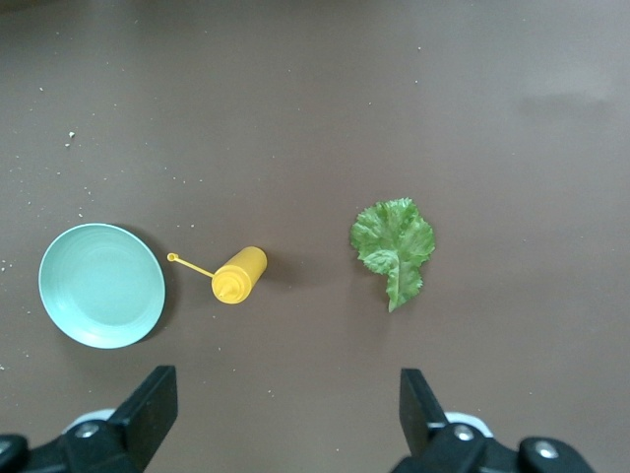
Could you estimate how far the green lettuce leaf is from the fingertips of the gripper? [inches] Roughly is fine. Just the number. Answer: 17
